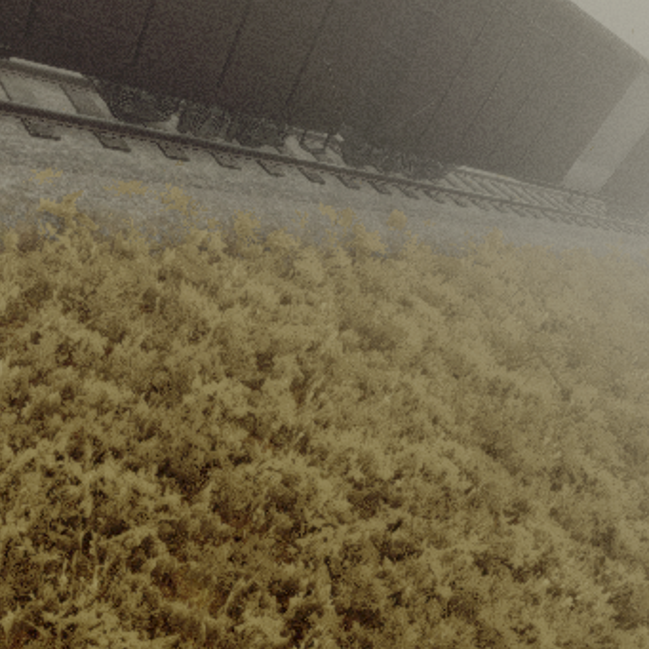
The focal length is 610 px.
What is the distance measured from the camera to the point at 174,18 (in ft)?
25.9

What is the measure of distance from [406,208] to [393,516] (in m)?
8.67

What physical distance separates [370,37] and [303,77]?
1.32 meters

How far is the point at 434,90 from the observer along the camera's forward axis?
1161 cm

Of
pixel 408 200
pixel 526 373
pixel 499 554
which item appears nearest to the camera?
pixel 499 554

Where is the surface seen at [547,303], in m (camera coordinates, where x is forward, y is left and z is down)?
(13.07, -4.78, -0.45)

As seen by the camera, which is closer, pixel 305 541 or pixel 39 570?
pixel 39 570

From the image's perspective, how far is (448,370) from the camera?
910 cm

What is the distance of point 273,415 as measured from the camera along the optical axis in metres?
6.62

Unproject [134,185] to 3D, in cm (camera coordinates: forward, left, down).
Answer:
(856, 268, -196)

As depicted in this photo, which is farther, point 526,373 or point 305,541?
point 526,373

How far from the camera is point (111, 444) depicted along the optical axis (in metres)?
5.15

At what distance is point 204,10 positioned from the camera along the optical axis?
8.04 metres

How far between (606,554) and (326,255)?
6.12 metres

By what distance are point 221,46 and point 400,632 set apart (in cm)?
763

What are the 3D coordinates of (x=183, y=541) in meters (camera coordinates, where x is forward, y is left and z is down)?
(5.25, 1.21, 1.86)

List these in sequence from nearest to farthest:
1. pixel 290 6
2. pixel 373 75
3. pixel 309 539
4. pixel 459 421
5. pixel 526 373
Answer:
pixel 309 539 < pixel 459 421 < pixel 290 6 < pixel 526 373 < pixel 373 75

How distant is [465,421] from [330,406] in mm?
2115

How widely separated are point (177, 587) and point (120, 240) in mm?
4542

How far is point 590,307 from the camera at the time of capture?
1432 centimetres

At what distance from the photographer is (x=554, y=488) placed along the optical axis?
8.49 metres

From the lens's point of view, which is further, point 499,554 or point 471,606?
point 499,554

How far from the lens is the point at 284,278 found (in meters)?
9.13
